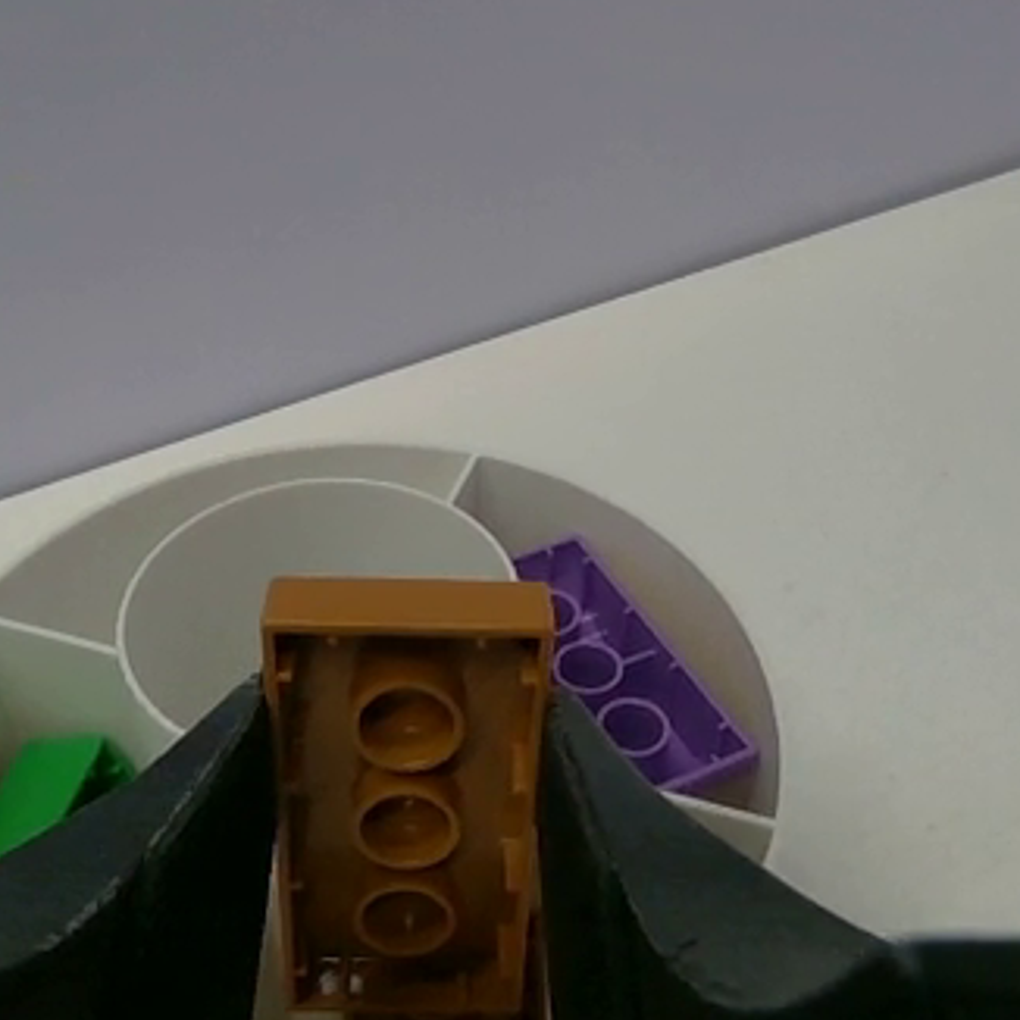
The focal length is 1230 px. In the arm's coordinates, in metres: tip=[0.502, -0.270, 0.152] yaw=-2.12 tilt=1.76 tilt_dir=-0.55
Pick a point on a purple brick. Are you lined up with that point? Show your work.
Purple brick: pixel (652, 705)
Going straight down, the gripper lands at: (407, 709)
Error right in the image: about 0.039 m
Error up in the image: about 0.051 m
Image right, in the arm's axes = (cos(yaw), sin(yaw)) = (cos(-2.12), sin(-2.12)) = (-0.522, -0.853)
Image up, in the arm's axes = (-sin(yaw), cos(yaw)) = (0.853, -0.522)
Move = error right * image right + error up * image up = 0.039 * (-0.522, -0.853) + 0.051 * (0.853, -0.522) = (0.023, -0.060) m
Goal = tip + move = (0.502, -0.270) + (0.023, -0.060) = (0.525, -0.330) m
Length of the move = sqrt(0.023^2 + (-0.060)^2) = 0.064 m
Lined up (within 0.02 m)? 0.064 >= 0.02, so no
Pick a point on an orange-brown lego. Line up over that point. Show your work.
Orange-brown lego: pixel (408, 683)
Going straight down, the gripper lands at: (407, 709)
Error right in the image: about 0.002 m
Error up in the image: about -0.009 m (measured parallel to the ground, though from here the point appears above the landing spot)
Image right, in the arm's axes = (cos(yaw), sin(yaw)) = (cos(-2.12), sin(-2.12)) = (-0.522, -0.853)
Image up, in the arm's axes = (-sin(yaw), cos(yaw)) = (0.853, -0.522)
Move = error right * image right + error up * image up = 0.002 * (-0.522, -0.853) + (-0.009) * (0.853, -0.522) = (-0.009, 0.003) m
Goal = tip + move = (0.502, -0.270) + (-0.009, 0.003) = (0.493, -0.267) m
Length of the move = sqrt((-0.009)^2 + 0.003^2) = 0.009 m
Lined up to begin with (within 0.02 m)? 0.009 < 0.02, so yes
